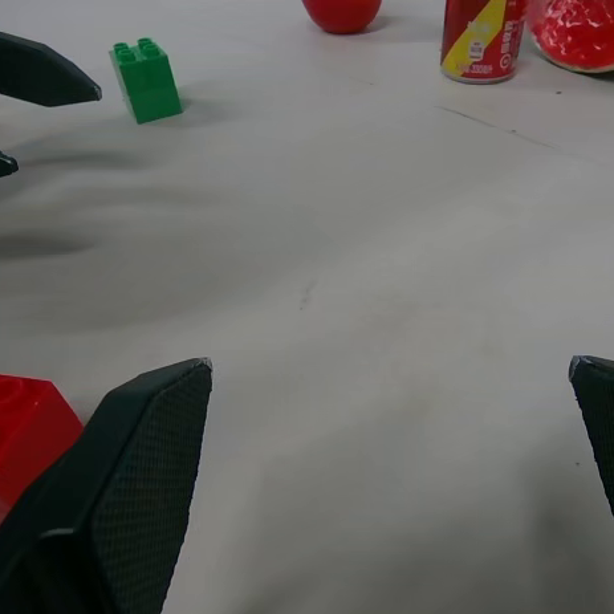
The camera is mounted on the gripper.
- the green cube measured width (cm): 3
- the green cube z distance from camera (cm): 32
